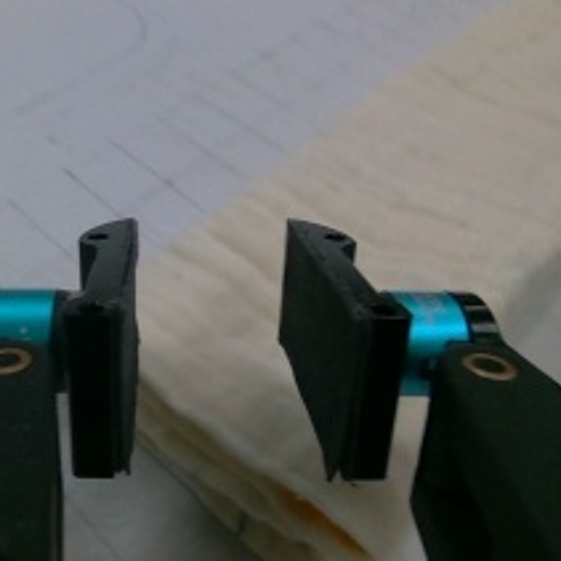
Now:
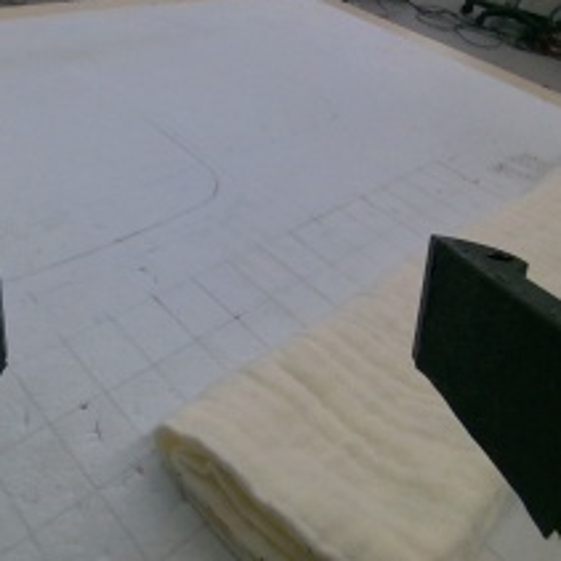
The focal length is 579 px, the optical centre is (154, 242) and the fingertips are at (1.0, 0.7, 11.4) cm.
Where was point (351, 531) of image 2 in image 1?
[296, 436]
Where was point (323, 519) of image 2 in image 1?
[258, 426]
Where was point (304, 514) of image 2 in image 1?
[236, 422]
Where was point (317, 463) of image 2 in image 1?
[259, 353]
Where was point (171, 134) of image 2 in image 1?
out of view
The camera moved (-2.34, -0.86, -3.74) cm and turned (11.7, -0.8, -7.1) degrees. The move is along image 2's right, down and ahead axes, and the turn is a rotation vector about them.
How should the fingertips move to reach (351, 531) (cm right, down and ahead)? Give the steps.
Match in image 1: (296, 436)
Lens distortion: small
Corrected for the turn = (296, 436) rotated by (-11.7, 0.8, 7.1) degrees = (284, 599)
Shift in y = 599 - 531 = 68 px
Pixels from centre = 599 - 242 = 357 px
Depth = (focal length × move down - pixels from centre × move ahead) / shift = (579 × (-0.86) - 357 × (-3.74)) / 68 = (-497.94 - (-1335.18)) / 68 = 837.24 / 68 = 12.3 cm
Right of the camera = (x - centre x) × depth / focal length = (351 - 154) × 12.3 / 579 = 4.2 cm
Down from the camera = (y - centre y) × depth / focal length = (531 - 242) × 12.3 / 579 = 6.1 cm
From the fingertips = (right, down, depth) - fingertips = (4.2, 6.1, 12.3) - (1.0, 0.7, 11.4) = (3.2, 5.4, 0.9) cm
Between the fingers? no
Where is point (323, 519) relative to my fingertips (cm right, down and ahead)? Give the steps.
Match in image 1: (258, 426)
Lens distortion: small
Corrected for the turn = (258, 426) rotated by (-11.7, 0.8, 7.1) degrees = (243, 581)
Shift in x = 243 - 323 = -80 px
Pixels from centre = 243 - 154 = 89 px
Depth = (focal length × move right - pixels from centre × move ahead) / shift = (579 × (-2.34) - 89 × (-3.74)) / (-80) = (-1354.86 - (-332.86)) / (-80) = -1022 / (-80) = 12.8 cm
Right of the camera = (x - centre x) × depth / focal length = (323 - 154) × 12.8 / 579 = 3.7 cm
Down from the camera = (y - centre y) × depth / focal length = (519 - 242) × 12.8 / 579 = 6.1 cm
From the fingertips = (right, down, depth) - fingertips = (3.7, 6.1, 12.8) - (1.0, 0.7, 11.4) = (2.7, 5.4, 1.4) cm
Between the fingers? no
